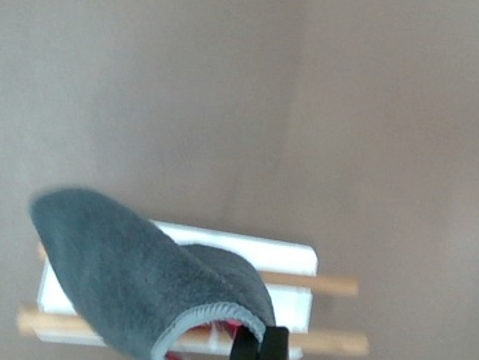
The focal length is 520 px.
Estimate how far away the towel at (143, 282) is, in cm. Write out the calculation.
Real size ≈ 4.5 cm
Edge pixels: (115, 349), (165, 234)
Apparent size = √((165 − 115)² + (349 − 234)²) = 125 px
Distance from the camera = focal length × real size ÷ apparent size = 520 × 4.5 ÷ 125 = 18.7 cm
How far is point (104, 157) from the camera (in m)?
0.46
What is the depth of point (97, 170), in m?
0.45
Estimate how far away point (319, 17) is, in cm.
54.7
